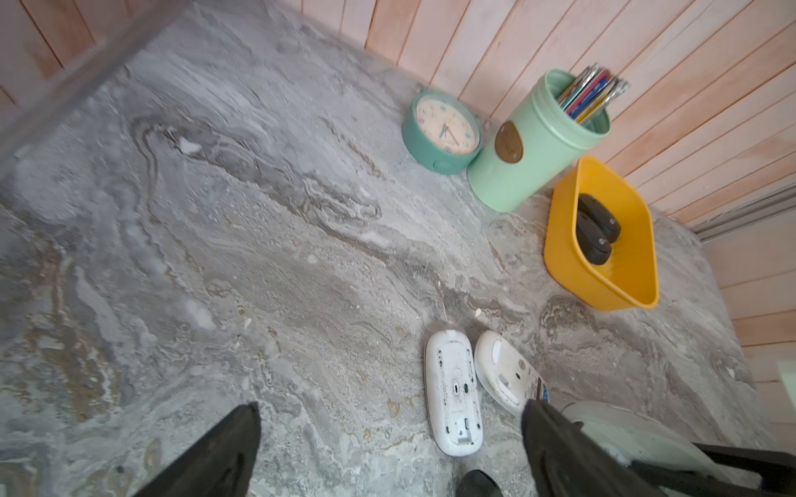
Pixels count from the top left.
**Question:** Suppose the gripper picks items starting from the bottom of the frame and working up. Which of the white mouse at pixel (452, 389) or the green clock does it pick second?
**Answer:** The green clock

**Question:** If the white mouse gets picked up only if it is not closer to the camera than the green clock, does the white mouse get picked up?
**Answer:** No

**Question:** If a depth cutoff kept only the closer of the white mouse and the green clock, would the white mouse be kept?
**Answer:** Yes

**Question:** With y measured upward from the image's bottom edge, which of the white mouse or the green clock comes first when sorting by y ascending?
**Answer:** The white mouse

